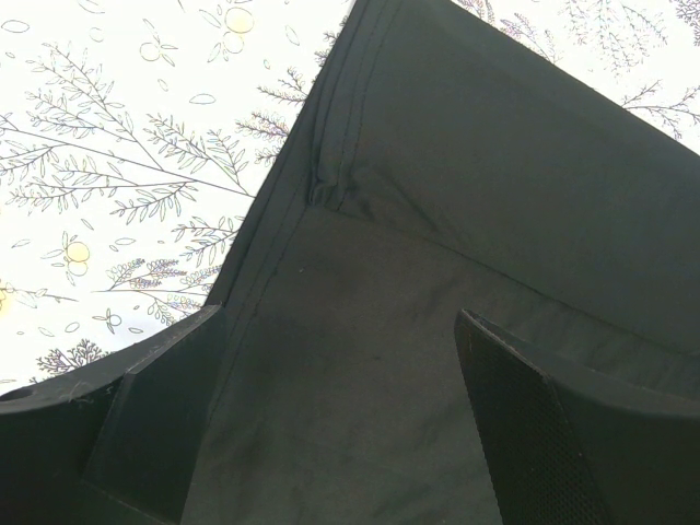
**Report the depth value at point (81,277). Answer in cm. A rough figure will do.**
20 centimetres or so.

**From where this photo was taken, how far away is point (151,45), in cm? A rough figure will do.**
It's about 19 centimetres away.

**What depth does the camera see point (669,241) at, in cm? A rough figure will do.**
Around 25 centimetres.

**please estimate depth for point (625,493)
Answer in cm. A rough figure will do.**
6 centimetres from the camera.

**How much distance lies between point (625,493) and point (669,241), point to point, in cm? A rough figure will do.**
Approximately 24 centimetres.

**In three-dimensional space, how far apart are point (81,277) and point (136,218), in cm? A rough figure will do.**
Looks like 4 centimetres.

